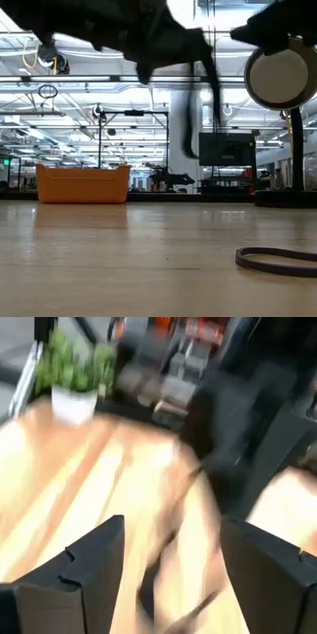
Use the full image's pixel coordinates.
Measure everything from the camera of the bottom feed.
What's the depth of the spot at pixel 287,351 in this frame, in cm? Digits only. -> 17.6
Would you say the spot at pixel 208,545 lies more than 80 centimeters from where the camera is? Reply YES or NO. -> NO
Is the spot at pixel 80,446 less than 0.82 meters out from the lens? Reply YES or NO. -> YES
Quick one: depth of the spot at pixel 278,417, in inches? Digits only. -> 6.3
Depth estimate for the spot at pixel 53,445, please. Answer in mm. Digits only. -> 478
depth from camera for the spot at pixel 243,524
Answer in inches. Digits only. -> 3.8
